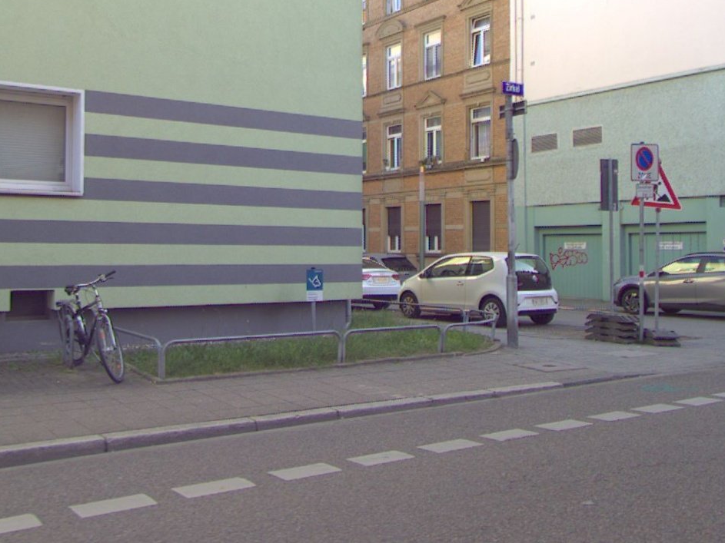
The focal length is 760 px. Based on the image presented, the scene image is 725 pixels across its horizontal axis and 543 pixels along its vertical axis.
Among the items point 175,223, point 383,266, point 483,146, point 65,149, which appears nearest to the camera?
point 65,149

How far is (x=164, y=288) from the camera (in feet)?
33.8

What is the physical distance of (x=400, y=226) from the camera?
31785mm

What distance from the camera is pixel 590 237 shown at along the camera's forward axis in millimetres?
25695

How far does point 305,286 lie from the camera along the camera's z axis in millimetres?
11217

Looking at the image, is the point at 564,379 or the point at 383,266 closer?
the point at 564,379

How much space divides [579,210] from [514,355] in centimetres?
1602

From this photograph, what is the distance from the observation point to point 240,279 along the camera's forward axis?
1110 cm

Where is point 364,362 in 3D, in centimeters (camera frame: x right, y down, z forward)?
(-1, 107, 954)

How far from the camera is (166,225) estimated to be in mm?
10284

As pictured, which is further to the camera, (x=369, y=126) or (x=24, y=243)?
(x=369, y=126)

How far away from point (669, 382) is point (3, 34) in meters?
8.81

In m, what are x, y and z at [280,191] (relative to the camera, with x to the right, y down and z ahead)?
(-1.27, -1.17, 11.51)

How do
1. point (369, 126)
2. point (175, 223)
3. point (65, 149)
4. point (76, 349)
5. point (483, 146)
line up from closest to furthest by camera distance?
point (76, 349) < point (65, 149) < point (175, 223) < point (483, 146) < point (369, 126)

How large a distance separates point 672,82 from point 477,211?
809 centimetres

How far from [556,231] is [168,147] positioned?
18683 millimetres

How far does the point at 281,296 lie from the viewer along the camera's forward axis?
11783 millimetres

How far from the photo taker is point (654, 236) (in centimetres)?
2402

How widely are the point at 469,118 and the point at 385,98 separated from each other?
4538 millimetres

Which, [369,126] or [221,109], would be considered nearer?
[221,109]

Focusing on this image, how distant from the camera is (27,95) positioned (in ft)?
30.5

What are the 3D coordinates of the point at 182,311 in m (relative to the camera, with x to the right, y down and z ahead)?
(-2.60, 0.56, 10.71)

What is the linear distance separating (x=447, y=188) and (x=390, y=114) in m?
4.48
